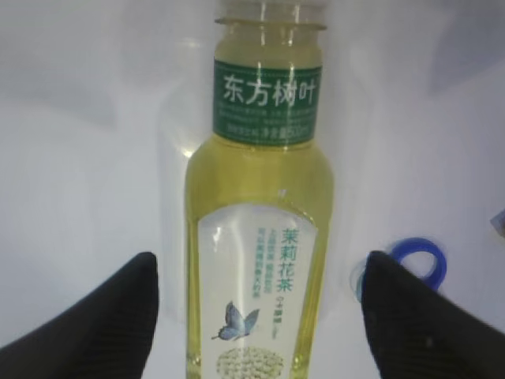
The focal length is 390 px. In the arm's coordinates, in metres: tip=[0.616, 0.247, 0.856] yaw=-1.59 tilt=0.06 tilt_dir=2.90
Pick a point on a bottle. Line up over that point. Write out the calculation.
Bottle: pixel (260, 178)
Spot straight below the gripper: (260, 237)
Error right in the image ≈ 0.001 m
Error up in the image ≈ 0.021 m
Image right, in the arm's axes = (cos(yaw), sin(yaw)) = (cos(-1.59), sin(-1.59)) = (-0.019, -1.000)
Image up, in the arm's axes = (-sin(yaw), cos(yaw)) = (1.000, -0.019)
Move = error right × image right + error up × image up = 0.001 × (-0.019, -1.000) + 0.021 × (1.000, -0.019) = (0.021, -0.001) m
Target = tip + move = (0.616, 0.247) + (0.021, -0.001) = (0.637, 0.246) m
Distance to move = √(0.021² + (-0.001)²) = 0.021 m
Lined up to begin with (within 0.02 m)? 0.021 ≥ 0.02, so no
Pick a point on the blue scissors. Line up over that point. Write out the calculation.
Blue scissors: pixel (409, 246)
Spot straight below the gripper: (260, 237)
Error right in the image ≈ 0.083 m
Error up in the image ≈ -0.045 m
Image right, in the arm's axes = (cos(yaw), sin(yaw)) = (cos(-1.59), sin(-1.59)) = (-0.019, -1.000)
Image up, in the arm's axes = (-sin(yaw), cos(yaw)) = (1.000, -0.019)
Move = error right × image right + error up × image up = 0.083 × (-0.019, -1.000) + (-0.045) × (1.000, -0.019) = (-0.047, -0.082) m
Target = tip + move = (0.616, 0.247) + (-0.047, -0.082) = (0.569, 0.165) m
Distance to move = √((-0.047)² + (-0.082)²) = 0.095 m
Lined up to begin with (within 0.02 m)? 0.095 ≥ 0.02, so no
